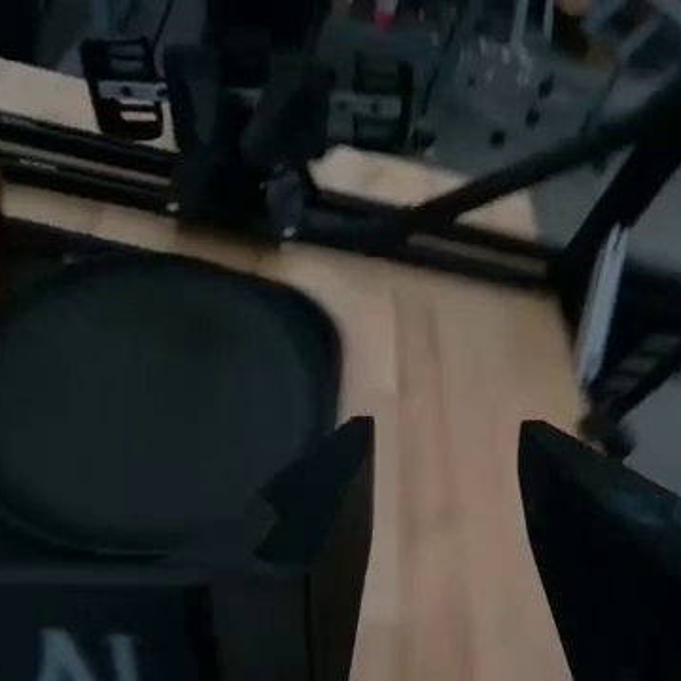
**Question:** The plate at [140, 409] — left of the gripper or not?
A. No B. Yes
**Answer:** B. Yes

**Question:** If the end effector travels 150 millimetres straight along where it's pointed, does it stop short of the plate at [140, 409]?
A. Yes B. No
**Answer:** A. Yes

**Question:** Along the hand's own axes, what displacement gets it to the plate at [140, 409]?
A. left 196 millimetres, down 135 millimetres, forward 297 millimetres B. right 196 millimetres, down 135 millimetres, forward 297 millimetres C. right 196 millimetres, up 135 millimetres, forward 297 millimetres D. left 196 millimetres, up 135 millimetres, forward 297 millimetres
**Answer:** A. left 196 millimetres, down 135 millimetres, forward 297 millimetres

